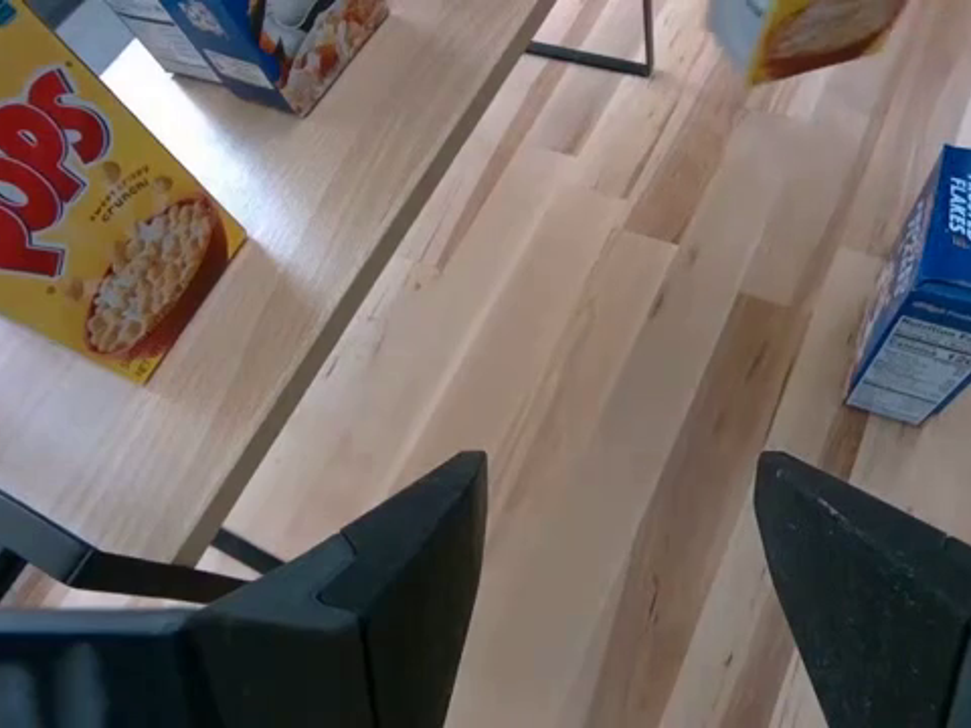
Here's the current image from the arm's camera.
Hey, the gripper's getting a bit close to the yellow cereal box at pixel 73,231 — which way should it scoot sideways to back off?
right

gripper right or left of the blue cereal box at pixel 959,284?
left

